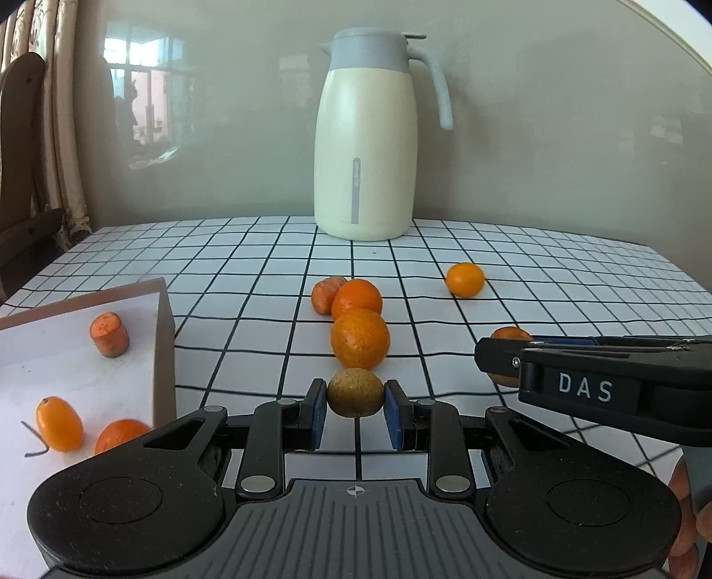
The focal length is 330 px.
* **closer to camera (pixel (177, 72) vs the carrot stub at (326, 294)):** the carrot stub at (326, 294)
* **depth at pixel (411, 121):** 0.355 meters
* **distance from camera to pixel (129, 400):** 0.174 meters
* **table (x, y):** (579, 285)
* **lone kumquat (x, y):** (465, 279)
